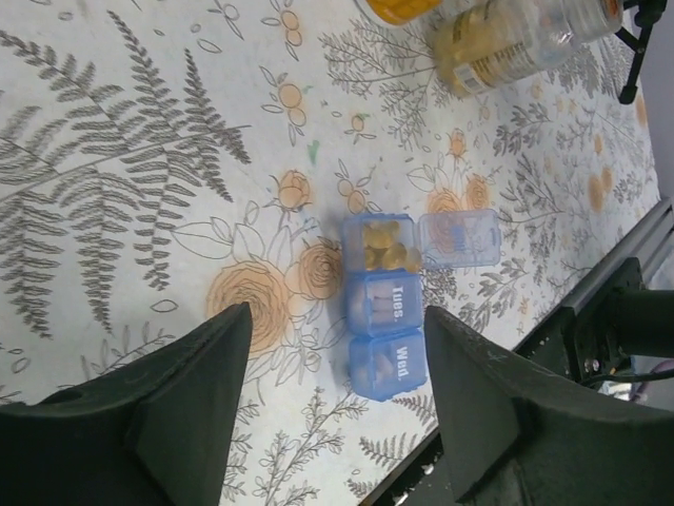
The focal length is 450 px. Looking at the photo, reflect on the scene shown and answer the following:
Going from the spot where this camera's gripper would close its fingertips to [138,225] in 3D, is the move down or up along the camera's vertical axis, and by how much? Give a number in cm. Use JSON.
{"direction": "up", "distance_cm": 3.0}

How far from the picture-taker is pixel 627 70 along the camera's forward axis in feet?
1.819

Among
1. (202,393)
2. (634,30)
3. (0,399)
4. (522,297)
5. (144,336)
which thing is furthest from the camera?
(634,30)

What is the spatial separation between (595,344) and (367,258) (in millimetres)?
303

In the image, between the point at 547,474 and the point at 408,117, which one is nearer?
the point at 547,474

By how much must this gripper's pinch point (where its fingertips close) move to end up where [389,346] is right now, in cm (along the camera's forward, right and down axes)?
(6.1, 2.5, 2.3)

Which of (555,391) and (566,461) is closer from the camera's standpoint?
(566,461)

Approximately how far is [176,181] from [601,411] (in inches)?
6.12

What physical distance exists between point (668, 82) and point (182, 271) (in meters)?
0.706

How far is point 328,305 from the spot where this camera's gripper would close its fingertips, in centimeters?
6.8

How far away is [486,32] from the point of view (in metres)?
0.257

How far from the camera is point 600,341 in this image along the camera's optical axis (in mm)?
409

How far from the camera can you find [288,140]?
208 mm

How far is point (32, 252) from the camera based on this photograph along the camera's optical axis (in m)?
0.141

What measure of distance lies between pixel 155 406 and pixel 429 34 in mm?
280

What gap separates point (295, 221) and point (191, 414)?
0.409ft

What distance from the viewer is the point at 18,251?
0.454 feet

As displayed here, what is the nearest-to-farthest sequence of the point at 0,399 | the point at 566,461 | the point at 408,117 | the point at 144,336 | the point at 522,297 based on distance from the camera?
the point at 566,461 → the point at 0,399 → the point at 144,336 → the point at 408,117 → the point at 522,297

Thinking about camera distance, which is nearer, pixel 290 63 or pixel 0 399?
pixel 0 399

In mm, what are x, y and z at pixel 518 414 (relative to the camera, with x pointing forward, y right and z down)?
(71, 29, 26)

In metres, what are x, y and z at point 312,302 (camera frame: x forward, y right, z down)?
(0.211, -0.011, 0.023)

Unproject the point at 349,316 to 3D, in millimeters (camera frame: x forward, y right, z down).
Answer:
(213, 6, 30)

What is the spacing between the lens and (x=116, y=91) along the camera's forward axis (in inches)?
6.32

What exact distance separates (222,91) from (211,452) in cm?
14.1

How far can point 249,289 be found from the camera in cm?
19.0

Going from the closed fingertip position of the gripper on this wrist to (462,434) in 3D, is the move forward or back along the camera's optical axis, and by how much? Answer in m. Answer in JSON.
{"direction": "back", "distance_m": 0.045}

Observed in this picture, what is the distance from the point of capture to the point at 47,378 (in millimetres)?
141
